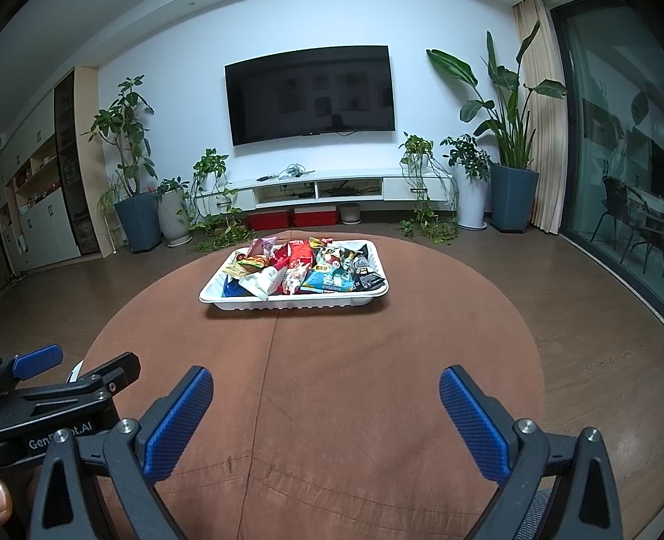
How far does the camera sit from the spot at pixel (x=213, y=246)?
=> Approximately 2.06 m.
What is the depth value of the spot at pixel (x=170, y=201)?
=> Approximately 2.03 m.
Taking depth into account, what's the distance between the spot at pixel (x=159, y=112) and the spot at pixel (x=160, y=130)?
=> Looks like 0.19 m.
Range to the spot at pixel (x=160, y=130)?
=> 1.96 m.
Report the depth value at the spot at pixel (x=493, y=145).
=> Approximately 1.93 m.
